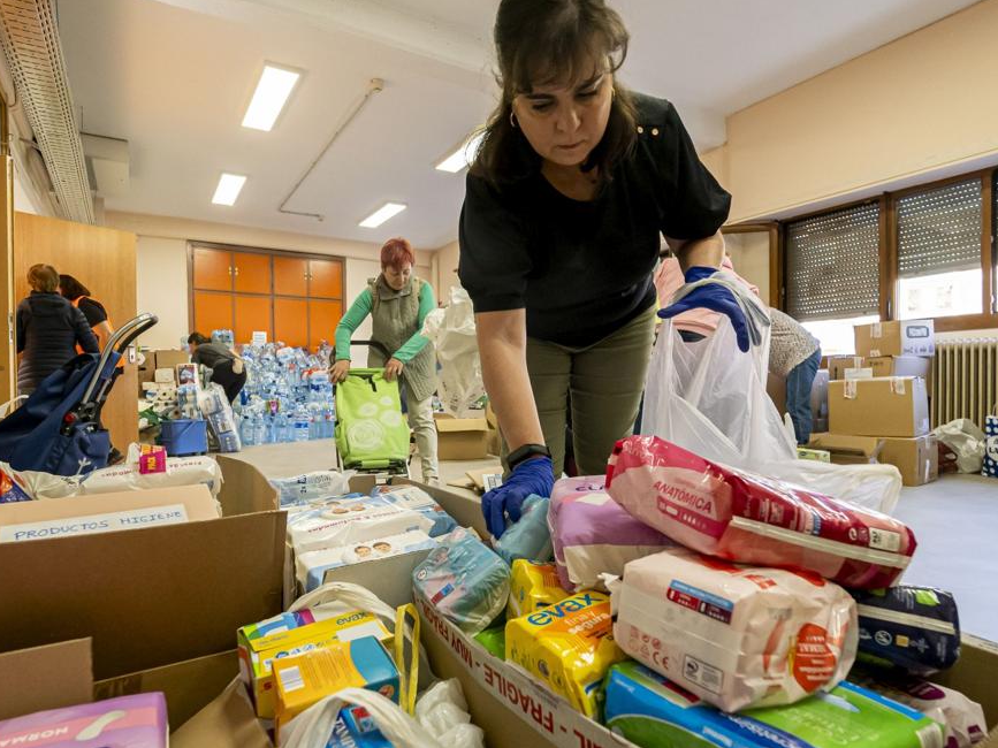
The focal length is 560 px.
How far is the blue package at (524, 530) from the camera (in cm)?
80.9
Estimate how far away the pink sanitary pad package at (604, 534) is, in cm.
66.1
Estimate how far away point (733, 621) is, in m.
0.459
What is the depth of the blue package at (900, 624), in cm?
50.0
